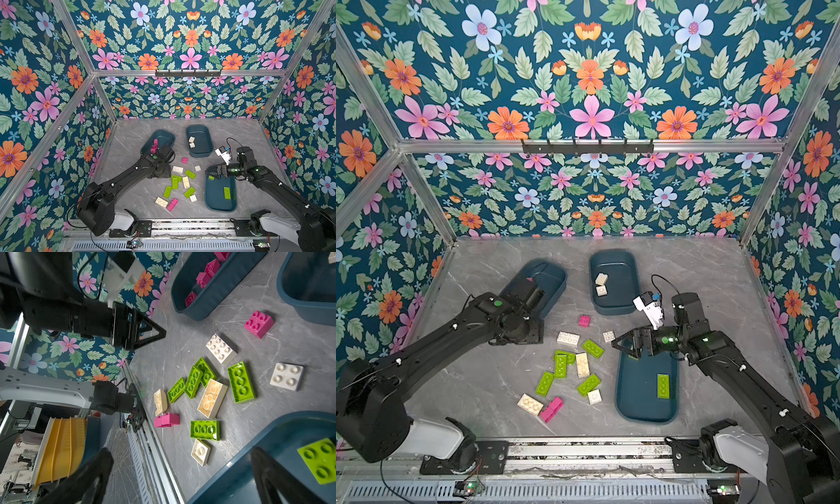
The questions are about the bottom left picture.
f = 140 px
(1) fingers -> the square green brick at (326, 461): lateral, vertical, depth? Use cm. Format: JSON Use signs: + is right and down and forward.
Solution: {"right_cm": 14.6, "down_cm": 4.7, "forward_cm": 2.4}
